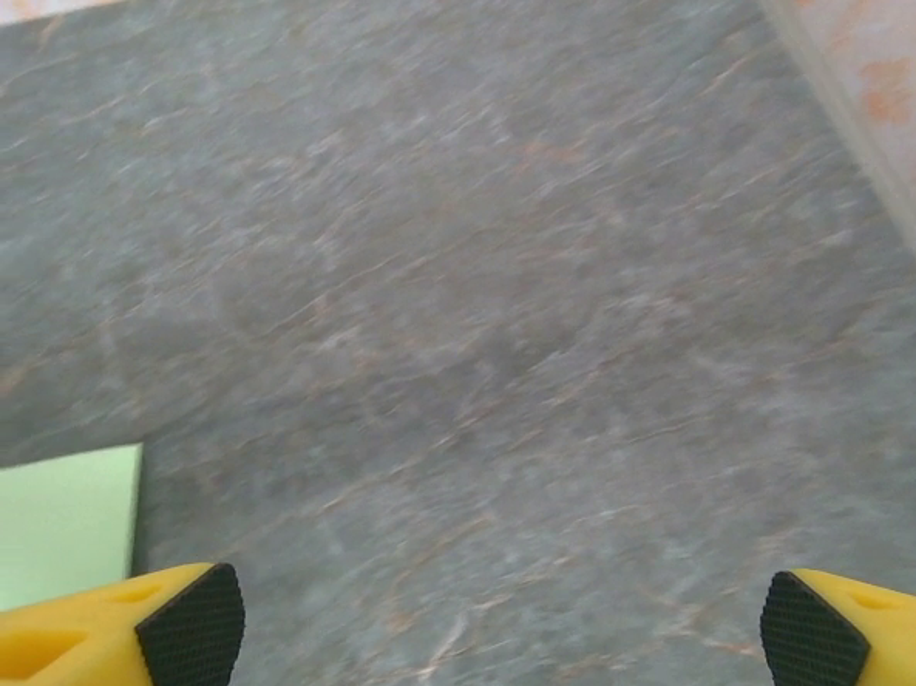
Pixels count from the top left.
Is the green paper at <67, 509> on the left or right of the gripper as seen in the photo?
Left, judging by the image.
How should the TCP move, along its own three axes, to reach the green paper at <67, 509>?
It's 24.1 cm left, 14.5 cm down and 19.5 cm forward in the gripper's frame.
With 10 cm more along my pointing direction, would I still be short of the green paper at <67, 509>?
Yes
